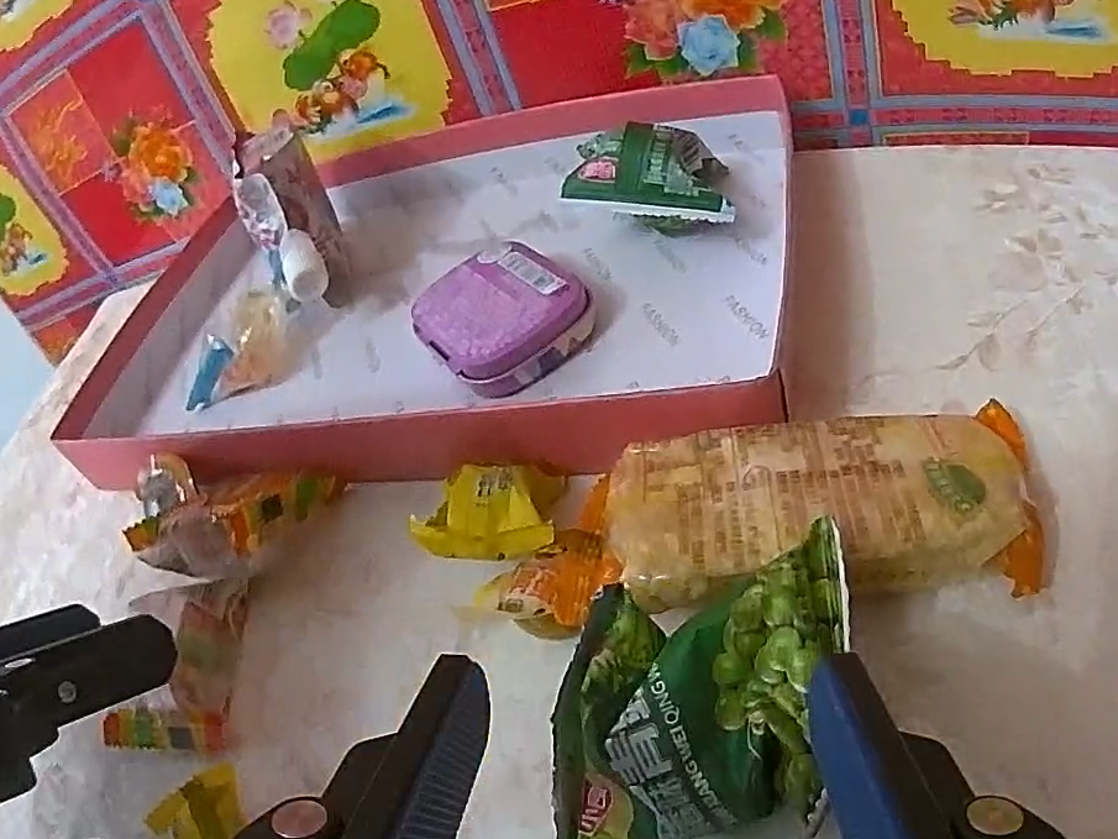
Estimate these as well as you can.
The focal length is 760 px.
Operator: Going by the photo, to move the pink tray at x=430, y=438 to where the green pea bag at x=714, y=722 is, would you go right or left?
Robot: right
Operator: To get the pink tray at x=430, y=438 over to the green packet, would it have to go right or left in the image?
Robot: right
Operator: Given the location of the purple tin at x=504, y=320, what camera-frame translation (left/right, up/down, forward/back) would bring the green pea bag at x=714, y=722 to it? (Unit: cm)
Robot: left by 5.5 centimetres, up by 8.8 centimetres, forward by 9.6 centimetres
